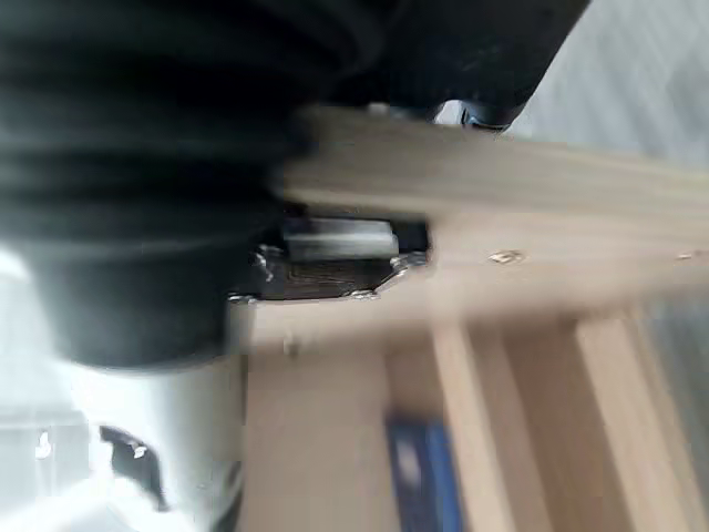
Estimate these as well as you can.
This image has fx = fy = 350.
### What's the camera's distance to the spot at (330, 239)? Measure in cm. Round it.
Approximately 7 centimetres.

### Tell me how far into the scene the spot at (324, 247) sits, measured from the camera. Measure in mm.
Roughly 67 millimetres from the viewpoint.

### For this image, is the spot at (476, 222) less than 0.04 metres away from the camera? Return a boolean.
false

